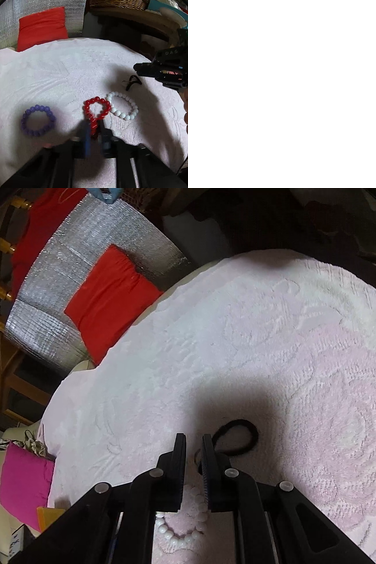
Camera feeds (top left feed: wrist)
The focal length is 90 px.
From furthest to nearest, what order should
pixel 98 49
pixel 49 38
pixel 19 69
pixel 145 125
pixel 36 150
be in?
pixel 49 38, pixel 98 49, pixel 19 69, pixel 145 125, pixel 36 150

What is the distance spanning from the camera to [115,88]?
0.598ft

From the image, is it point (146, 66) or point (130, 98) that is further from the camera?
point (130, 98)

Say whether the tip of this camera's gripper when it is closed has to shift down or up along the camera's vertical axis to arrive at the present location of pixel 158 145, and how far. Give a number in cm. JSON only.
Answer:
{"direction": "down", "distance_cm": 4.7}

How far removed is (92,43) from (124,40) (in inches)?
20.98

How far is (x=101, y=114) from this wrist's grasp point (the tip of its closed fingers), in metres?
0.018

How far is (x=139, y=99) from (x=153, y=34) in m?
0.666

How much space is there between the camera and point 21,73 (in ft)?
0.601

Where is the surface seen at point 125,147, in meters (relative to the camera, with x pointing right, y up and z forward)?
(0.027, -0.045, 0.061)

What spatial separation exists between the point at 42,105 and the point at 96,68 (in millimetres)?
157

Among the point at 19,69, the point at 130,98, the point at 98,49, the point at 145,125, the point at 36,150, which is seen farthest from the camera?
the point at 98,49

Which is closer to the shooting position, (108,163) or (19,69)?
(108,163)

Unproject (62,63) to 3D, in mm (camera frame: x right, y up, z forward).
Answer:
(-86, 85, 222)

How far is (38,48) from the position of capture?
31.6 centimetres

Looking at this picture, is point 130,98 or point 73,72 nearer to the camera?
point 130,98

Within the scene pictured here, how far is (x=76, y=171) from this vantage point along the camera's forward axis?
0.076 metres

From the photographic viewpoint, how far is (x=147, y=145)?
0.108 meters

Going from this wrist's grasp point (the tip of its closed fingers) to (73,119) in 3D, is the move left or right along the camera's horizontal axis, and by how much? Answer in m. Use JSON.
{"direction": "left", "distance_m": 0.028}

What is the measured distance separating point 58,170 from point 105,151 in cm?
4.5

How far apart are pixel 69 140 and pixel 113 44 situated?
0.470 meters

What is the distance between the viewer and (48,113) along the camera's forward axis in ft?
0.391

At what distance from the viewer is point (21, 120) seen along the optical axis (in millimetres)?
104

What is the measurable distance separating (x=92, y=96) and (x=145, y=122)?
11.0 cm

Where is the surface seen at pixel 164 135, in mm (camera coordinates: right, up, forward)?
(142, -79, 120)

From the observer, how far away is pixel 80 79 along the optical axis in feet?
0.601

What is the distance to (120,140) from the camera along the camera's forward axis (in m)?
0.073

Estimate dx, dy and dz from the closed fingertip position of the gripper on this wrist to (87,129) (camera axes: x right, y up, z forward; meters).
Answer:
(-0.005, 0.002, -0.035)
